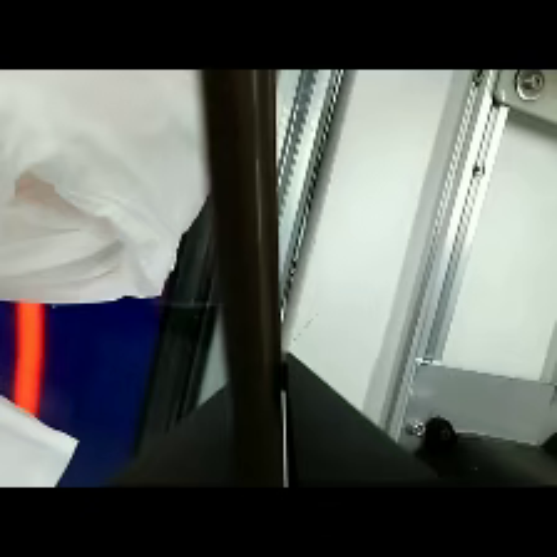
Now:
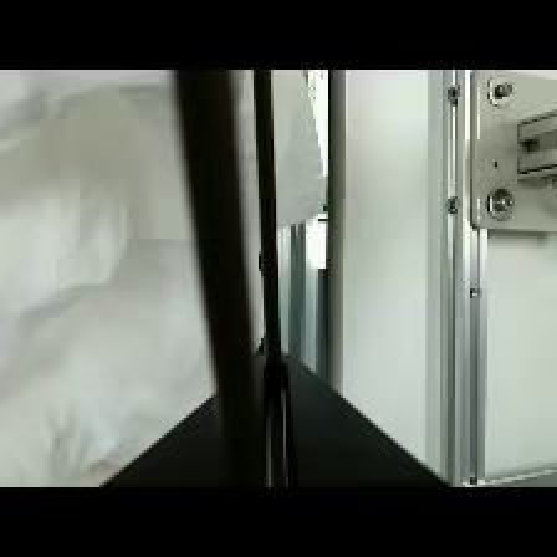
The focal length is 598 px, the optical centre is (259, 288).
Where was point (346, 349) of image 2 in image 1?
[332, 186]
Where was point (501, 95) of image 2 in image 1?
out of view
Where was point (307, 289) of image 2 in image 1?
[305, 112]
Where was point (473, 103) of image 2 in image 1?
out of view
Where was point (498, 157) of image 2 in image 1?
out of view
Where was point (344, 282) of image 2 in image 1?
[346, 117]
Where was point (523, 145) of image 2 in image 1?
out of view
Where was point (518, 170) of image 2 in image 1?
out of view
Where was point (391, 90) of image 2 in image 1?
out of view
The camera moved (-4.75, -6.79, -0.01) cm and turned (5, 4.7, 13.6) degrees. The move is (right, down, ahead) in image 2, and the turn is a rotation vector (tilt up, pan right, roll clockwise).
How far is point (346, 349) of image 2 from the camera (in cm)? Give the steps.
Same point in image 1: (332, 186)
Lens distortion: small
With the camera's turn undone = (332, 186) rotated by (-5, -4.7, -13.6) degrees = (263, 231)
Parallax in y = 231 − 349 = -118 px
Pixels from centre = 231 − 288 = -57 px
Depth = (focal length × move down − pixels from centre × move ahead) ÷ parallax = (598 × (-6.79) − (-57) × (-0.01)) ÷ (-118) = (-4060.42 − 0.57) ÷ (-118) = -4060.99 ÷ (-118) = 34.4 cm
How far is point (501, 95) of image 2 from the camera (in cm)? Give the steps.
Same point in image 1: out of view, so can't triangulate
Estimated depth ≈ 34.6 cm
